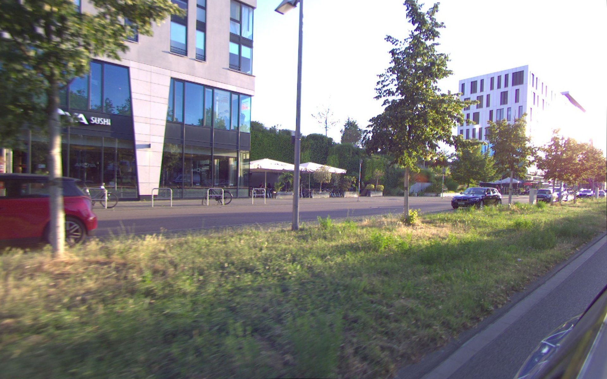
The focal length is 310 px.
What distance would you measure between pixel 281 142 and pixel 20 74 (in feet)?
111

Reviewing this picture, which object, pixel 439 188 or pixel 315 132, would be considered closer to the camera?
pixel 439 188

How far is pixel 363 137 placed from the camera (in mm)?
9121

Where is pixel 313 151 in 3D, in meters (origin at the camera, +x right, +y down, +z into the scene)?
(1.71, -4.04, 37.92)

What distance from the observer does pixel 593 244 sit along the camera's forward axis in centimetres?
812

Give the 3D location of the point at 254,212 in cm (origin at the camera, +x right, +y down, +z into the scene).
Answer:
(-200, 113, 1410)

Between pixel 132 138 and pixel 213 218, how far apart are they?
28.8 feet

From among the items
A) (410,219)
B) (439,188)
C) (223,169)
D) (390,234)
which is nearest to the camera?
(390,234)

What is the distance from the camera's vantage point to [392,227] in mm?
9064

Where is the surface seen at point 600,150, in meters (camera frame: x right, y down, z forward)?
(28.19, -3.19, 29.40)

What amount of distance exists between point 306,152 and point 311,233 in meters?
30.9

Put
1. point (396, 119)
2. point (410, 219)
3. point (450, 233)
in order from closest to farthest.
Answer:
1. point (450, 233)
2. point (396, 119)
3. point (410, 219)

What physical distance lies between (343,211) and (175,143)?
1054 cm

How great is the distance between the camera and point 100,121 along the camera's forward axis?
16.0 meters

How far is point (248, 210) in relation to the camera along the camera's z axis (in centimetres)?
1467

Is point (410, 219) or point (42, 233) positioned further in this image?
point (410, 219)

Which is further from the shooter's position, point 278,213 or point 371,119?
point 278,213

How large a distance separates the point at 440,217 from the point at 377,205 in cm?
849

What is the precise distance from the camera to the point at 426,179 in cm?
4051

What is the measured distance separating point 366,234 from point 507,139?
1366 cm

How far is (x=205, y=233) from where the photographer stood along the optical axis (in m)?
8.30

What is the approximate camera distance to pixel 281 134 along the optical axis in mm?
38314

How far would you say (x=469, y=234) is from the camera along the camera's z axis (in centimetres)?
820
